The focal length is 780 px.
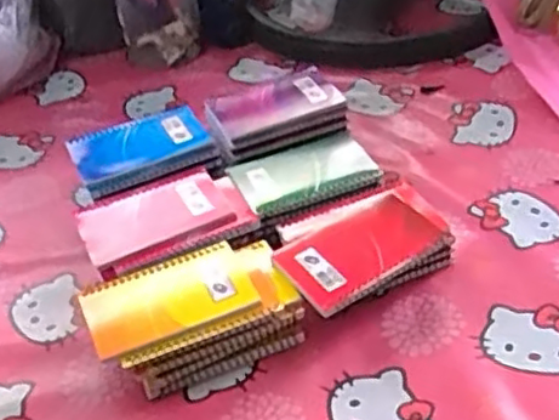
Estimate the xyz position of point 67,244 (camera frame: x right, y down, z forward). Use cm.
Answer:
(-20.6, 3.4, 76.5)

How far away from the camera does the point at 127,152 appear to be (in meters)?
0.807

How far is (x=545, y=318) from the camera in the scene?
636 mm

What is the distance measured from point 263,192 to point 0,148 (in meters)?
0.335

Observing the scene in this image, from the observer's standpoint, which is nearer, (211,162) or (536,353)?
(536,353)

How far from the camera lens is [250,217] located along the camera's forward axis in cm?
71.1

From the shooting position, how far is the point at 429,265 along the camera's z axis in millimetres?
676

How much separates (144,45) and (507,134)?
1.548 ft

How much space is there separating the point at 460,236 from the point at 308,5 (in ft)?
1.511

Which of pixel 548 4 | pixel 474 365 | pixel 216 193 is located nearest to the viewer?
pixel 474 365

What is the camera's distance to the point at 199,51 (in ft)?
3.436

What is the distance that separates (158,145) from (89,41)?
11.70 inches

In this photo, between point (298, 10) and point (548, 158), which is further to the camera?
point (298, 10)

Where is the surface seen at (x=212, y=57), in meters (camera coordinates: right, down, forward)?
(-0.086, -0.196, 1.009)

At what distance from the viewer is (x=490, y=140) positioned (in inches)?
32.85

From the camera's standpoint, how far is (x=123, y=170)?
78.3 centimetres

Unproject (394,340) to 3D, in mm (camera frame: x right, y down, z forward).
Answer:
(94, 106, 635)

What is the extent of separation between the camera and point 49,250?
0.763 meters

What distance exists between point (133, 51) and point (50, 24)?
0.115 metres

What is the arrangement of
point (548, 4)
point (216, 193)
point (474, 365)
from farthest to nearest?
point (548, 4)
point (216, 193)
point (474, 365)

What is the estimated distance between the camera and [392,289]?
0.675m

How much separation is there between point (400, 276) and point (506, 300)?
0.090 meters

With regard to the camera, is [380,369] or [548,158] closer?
[380,369]
